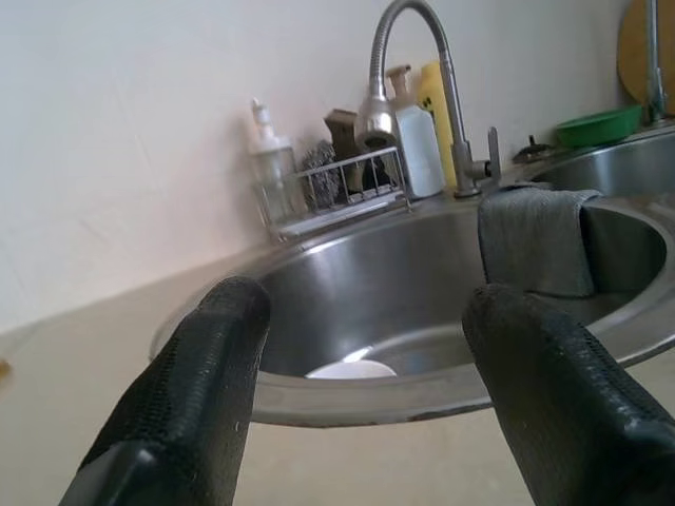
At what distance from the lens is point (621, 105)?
2.826 ft

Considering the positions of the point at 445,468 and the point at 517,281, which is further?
the point at 517,281

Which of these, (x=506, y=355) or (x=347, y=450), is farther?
(x=347, y=450)

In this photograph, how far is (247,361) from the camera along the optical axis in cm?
8.2

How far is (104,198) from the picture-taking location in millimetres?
532

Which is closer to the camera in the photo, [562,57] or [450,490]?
[450,490]

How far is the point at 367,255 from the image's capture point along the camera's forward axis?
55.8cm

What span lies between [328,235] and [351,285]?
0.072m

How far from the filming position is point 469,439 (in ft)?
0.509

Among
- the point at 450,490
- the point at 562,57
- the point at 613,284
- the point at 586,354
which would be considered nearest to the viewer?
the point at 586,354

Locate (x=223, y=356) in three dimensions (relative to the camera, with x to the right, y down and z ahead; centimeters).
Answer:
(-1.8, 1.6, 6.7)

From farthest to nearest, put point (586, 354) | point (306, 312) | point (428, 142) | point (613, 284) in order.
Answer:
point (428, 142) → point (306, 312) → point (613, 284) → point (586, 354)

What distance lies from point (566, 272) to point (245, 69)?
0.466 metres

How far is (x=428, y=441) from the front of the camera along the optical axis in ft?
0.522

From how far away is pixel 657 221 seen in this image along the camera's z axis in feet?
1.092

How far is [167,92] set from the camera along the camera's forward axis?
539 mm

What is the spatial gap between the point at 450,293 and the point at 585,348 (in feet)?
1.662

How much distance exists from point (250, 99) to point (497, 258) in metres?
0.382

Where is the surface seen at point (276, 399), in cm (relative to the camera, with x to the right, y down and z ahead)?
(-3.0, 7.2, 21.0)

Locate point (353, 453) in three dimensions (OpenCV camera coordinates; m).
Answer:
(0.006, 0.077, 0.163)

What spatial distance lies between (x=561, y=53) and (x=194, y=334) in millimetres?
939

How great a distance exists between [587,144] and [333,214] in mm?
475

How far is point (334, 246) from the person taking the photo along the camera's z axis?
0.550 m
